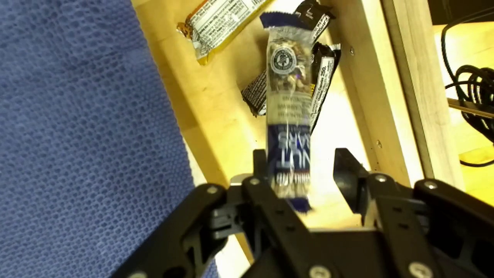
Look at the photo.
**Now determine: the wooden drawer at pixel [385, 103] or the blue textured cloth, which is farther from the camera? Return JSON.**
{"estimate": "wooden drawer"}

